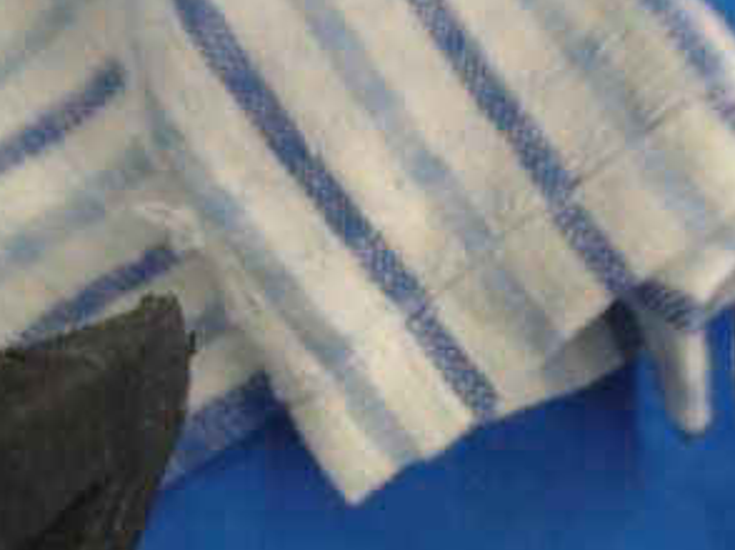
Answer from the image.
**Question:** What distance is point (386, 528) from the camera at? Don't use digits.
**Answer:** twenty-six centimetres

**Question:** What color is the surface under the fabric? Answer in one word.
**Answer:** Blue

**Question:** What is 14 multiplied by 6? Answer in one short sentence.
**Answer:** 14 multiplied by 6 is 84.

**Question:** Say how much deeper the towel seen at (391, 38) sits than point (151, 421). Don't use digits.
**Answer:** eight centimetres

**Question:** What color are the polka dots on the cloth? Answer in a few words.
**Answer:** It has stripes, not polka dots.

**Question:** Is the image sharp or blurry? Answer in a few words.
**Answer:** Fairly blurry and low-resolution.

